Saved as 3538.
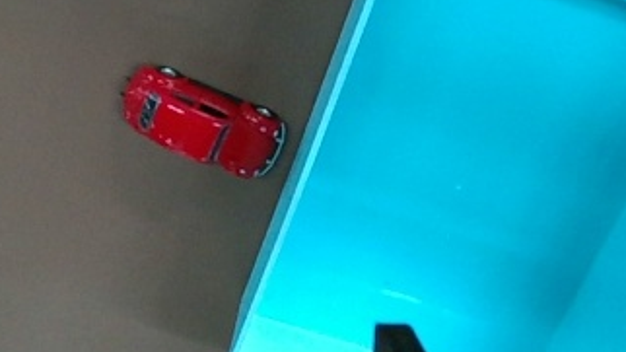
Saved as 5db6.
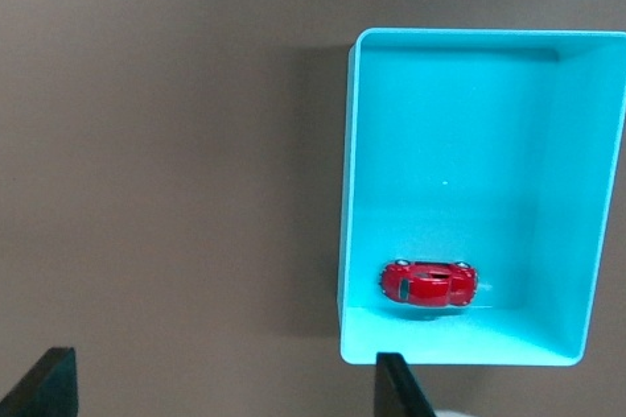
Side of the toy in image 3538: left.
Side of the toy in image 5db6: right.
